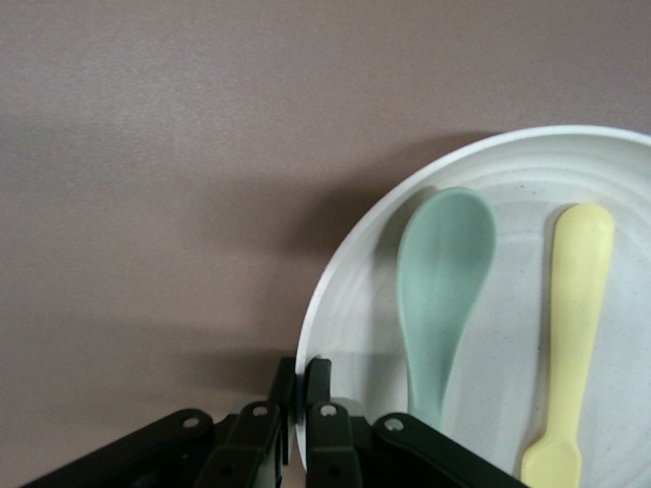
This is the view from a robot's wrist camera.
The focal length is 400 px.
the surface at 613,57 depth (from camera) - 155 mm
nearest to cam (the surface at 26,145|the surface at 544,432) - The surface at 26,145
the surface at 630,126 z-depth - 161 mm
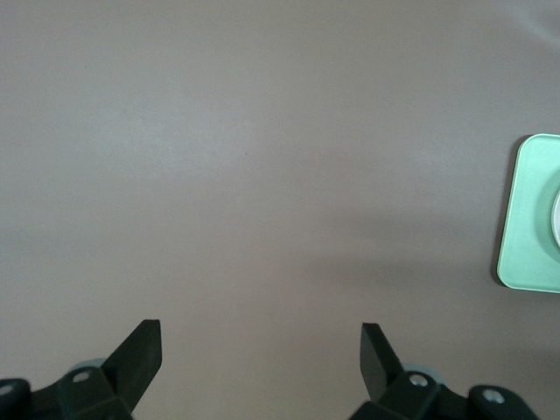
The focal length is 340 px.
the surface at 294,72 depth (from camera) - 559 mm
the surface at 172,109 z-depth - 566 mm
